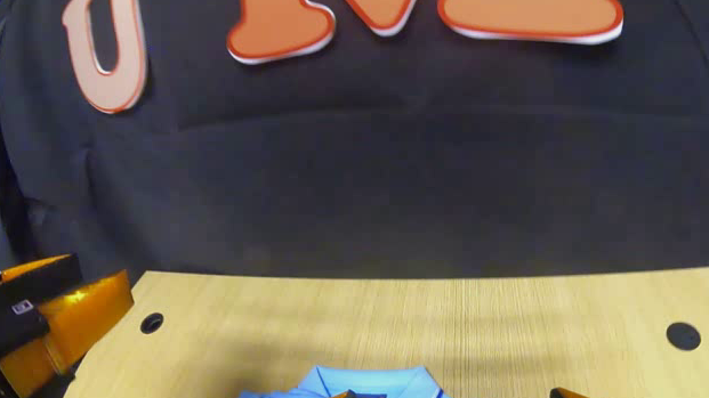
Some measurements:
[INFO] the spot at (623, 265) distance to camera: 41.9 centimeters.
[INFO] est. distance the spot at (633, 331) to the spot at (675, 74): 36.3 centimeters.
[INFO] the spot at (675, 74) camera depth: 23.7 centimeters.
[INFO] sensor-to-spot at (146, 305) distance: 61.3 centimeters.
